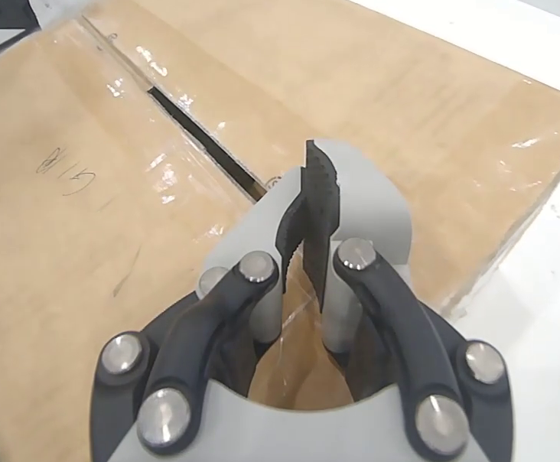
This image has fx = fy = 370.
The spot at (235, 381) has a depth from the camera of 85 mm.
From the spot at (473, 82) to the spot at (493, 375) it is 126 mm.
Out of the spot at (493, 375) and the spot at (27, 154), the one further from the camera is the spot at (27, 154).
